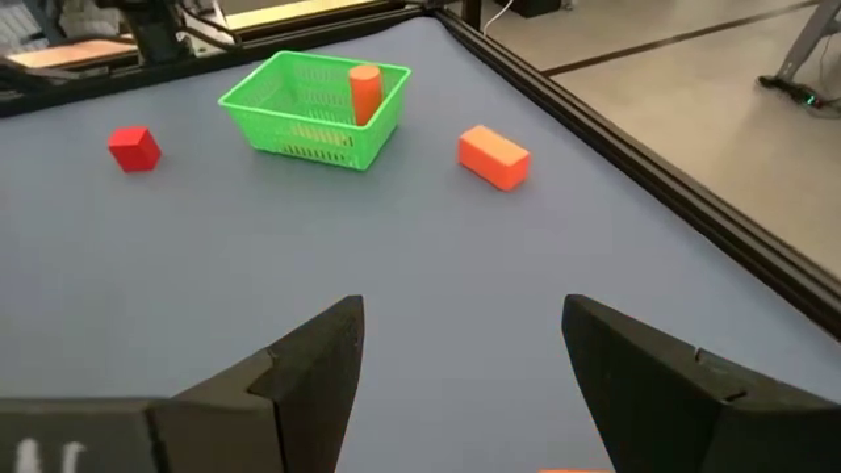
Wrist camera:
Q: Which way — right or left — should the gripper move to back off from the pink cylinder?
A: Right
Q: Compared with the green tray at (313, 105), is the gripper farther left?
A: No
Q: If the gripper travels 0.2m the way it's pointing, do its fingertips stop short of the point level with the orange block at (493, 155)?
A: Yes
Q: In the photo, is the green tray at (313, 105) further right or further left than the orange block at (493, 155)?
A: Left
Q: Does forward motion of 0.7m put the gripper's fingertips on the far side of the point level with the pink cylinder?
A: Yes
